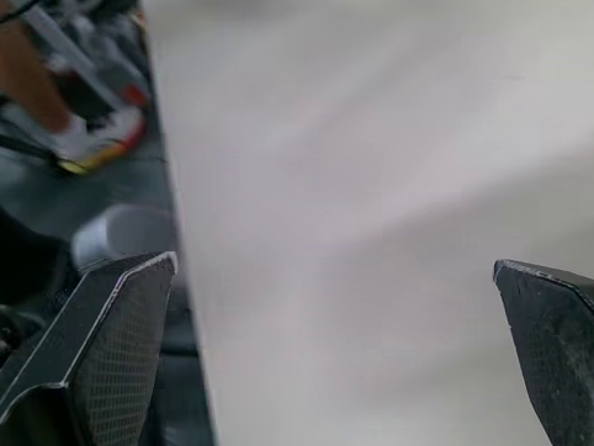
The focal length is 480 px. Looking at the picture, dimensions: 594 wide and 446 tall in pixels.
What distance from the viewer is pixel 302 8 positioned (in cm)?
27.0

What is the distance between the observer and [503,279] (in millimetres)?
98

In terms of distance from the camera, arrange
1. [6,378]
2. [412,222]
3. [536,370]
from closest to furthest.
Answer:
[6,378] < [536,370] < [412,222]

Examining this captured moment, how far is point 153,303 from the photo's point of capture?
0.09 meters

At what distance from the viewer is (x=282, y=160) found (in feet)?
0.75

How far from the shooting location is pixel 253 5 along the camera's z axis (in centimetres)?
28.8

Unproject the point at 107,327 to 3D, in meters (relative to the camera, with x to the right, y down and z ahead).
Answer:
(-0.027, 0.015, 0.068)

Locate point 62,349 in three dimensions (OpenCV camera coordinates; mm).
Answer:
(-30, 16, 62)

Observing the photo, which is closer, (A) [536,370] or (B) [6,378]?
(B) [6,378]

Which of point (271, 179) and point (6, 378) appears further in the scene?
point (271, 179)

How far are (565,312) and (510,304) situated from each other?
0.066 ft

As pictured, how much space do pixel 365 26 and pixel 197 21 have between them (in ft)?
0.38

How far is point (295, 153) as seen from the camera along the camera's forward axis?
22.7cm

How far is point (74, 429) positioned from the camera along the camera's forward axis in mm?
59

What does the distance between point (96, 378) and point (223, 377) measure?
0.14 m

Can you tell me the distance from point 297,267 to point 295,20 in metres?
0.14

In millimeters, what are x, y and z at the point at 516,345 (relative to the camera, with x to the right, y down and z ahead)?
(43, 24, 92)

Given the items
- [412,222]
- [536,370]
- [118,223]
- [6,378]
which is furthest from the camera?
[118,223]

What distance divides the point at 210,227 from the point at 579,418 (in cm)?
18.2

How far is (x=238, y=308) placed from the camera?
0.20 m

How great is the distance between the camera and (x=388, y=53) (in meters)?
0.23

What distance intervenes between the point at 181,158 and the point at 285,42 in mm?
83

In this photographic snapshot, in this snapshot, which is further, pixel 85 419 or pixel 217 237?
pixel 217 237
